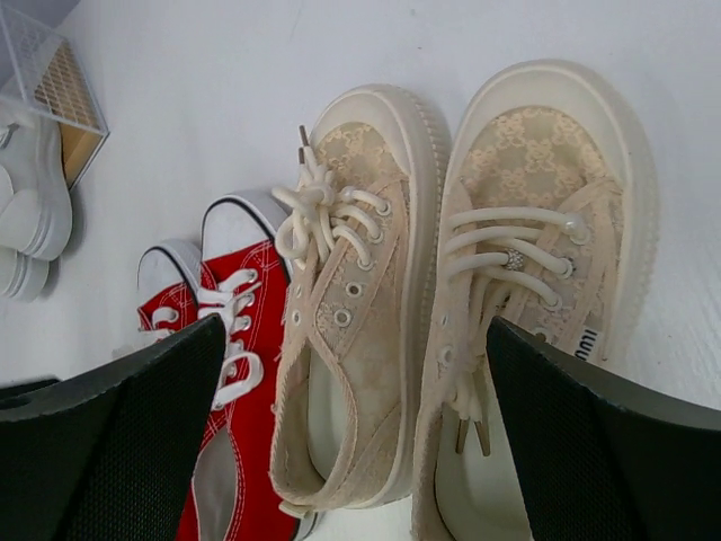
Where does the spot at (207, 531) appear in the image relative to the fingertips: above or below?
Below.
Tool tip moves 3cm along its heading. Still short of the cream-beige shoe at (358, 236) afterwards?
Yes.
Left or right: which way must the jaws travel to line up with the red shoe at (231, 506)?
left
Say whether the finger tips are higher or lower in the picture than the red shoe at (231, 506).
Higher.
